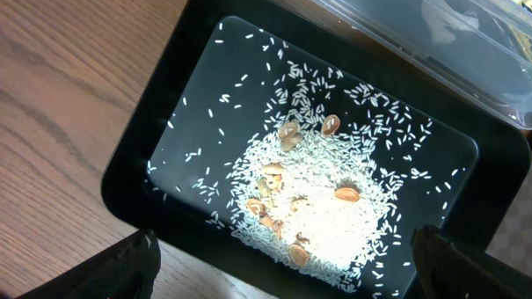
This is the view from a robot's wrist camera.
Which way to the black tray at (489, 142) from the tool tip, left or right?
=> right
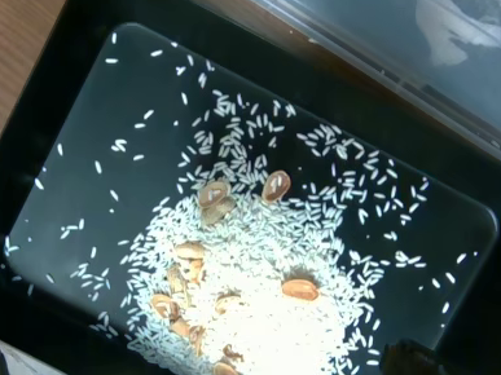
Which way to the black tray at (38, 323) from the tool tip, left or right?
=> left
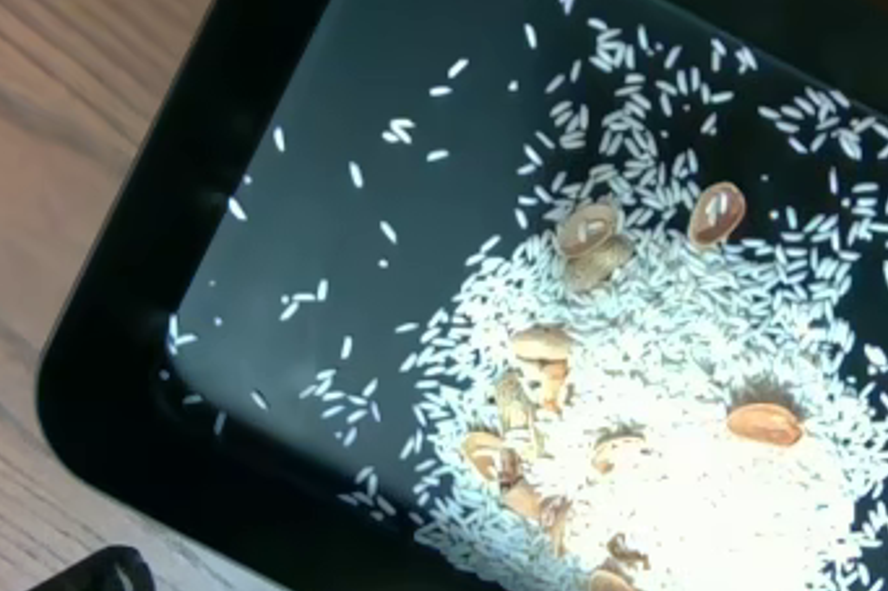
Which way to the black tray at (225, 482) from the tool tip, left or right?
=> left
